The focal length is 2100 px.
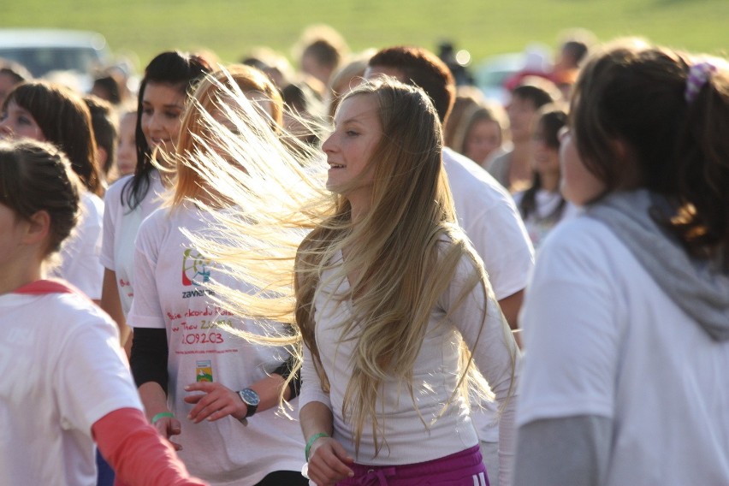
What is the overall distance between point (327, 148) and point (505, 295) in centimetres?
148

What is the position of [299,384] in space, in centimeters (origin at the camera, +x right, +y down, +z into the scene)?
(-23, 49, 724)

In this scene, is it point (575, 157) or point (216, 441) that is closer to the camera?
point (575, 157)

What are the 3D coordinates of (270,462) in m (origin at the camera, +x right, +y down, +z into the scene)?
(-0.31, 0.74, 7.04)

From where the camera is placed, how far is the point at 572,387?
11.9 ft

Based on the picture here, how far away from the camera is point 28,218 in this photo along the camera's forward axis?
17.5ft

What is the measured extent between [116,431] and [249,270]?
2.34 metres

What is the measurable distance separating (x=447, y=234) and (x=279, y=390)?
128 centimetres

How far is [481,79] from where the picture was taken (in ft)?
158

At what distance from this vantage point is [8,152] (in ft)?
17.7

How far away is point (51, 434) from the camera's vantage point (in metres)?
4.91

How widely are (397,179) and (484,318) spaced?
0.56m

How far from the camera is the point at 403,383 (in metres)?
5.73

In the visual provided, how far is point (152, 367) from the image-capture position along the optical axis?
23.3 ft

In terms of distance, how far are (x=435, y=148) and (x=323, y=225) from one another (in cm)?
57

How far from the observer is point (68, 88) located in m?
10.9

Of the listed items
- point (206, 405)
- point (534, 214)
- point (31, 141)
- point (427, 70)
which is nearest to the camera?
point (31, 141)

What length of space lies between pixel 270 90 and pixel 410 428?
2.70 meters

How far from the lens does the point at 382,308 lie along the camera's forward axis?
5840 mm

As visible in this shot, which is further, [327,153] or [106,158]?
[106,158]

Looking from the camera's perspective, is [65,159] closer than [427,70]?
Yes

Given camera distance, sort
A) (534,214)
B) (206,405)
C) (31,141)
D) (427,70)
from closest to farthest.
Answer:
(31,141) → (206,405) → (427,70) → (534,214)

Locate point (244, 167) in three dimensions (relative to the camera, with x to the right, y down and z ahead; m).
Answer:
(-0.43, -0.27, 7.53)
